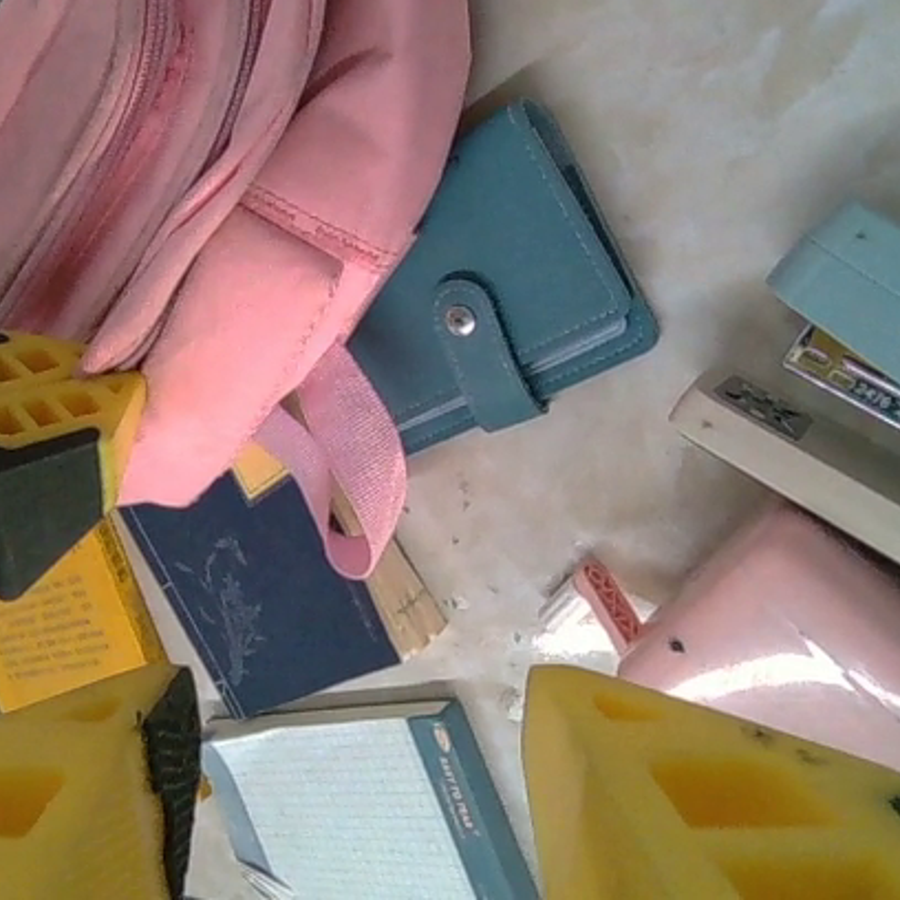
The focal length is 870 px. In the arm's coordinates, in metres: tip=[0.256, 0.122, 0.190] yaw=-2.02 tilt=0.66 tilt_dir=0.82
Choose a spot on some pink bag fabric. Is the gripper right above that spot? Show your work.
Pink bag fabric: pixel (144, 84)
Where the gripper would land: (723, 395)
Gap right in the picture: about -0.144 m
Gap up in the picture: about 0.074 m
Picture right, in the arm's axes = (cos(yaw), sin(yaw)) = (cos(-2.02), sin(-2.02)) = (-0.434, -0.901)
Picture up, in the arm's axes = (-sin(yaw), cos(yaw)) = (0.901, -0.434)
Move = gap right * picture right + gap up * picture up = -0.144 * (-0.434, -0.901) + 0.074 * (0.901, -0.434) = (0.129, 0.098) m
New position = tip + move = (0.256, 0.122) + (0.129, 0.098) = (0.385, 0.220) m
Length of the move = sqrt(0.129^2 + 0.098^2) = 0.162 m
Lined up (within 0.02 m)? 0.162 >= 0.02, so no
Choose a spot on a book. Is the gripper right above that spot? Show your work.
Book: pixel (369, 801)
Where the gripper would land: (723, 395)
Gap right in the picture: about -0.119 m
Gap up in the picture: about -0.195 m
Picture right, in the arm's axes = (cos(yaw), sin(yaw)) = (cos(-2.02), sin(-2.02)) = (-0.434, -0.901)
Picture up, in the arm's axes = (-sin(yaw), cos(yaw)) = (0.901, -0.434)
Move = gap right * picture right + gap up * picture up = -0.119 * (-0.434, -0.901) + (-0.195) * (0.901, -0.434) = (-0.124, 0.192) m
New position = tip + move = (0.256, 0.122) + (-0.124, 0.192) = (0.132, 0.314) m
Length of the move = sqrt((-0.124)^2 + 0.192^2) = 0.229 m
Lined up (within 0.02 m)? 0.229 >= 0.02, so no
